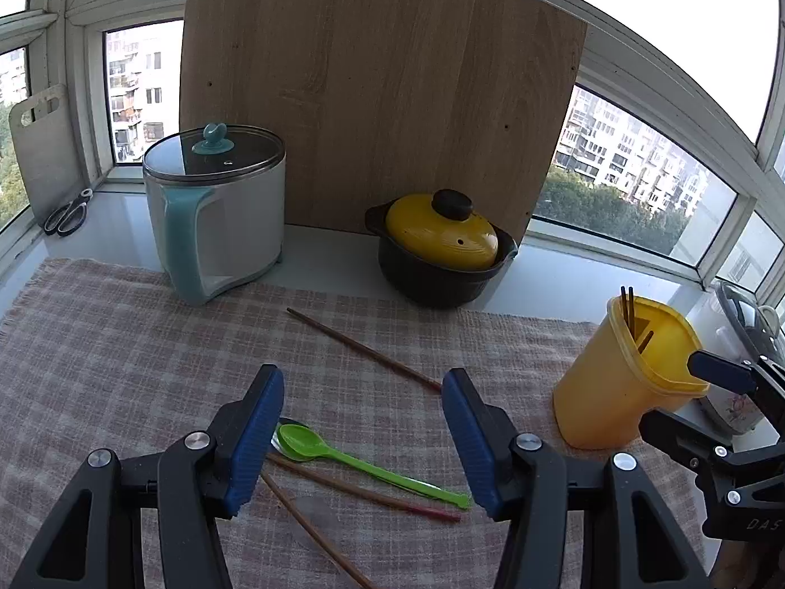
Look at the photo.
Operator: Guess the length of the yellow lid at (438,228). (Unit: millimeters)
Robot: 141
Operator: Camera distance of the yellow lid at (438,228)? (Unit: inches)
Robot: 15.1
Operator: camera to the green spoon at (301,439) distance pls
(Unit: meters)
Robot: 0.272
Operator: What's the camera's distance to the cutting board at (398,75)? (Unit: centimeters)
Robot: 38.8
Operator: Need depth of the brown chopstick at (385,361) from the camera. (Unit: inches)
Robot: 13.9
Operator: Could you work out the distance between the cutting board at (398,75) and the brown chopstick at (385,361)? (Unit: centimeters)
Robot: 35.0
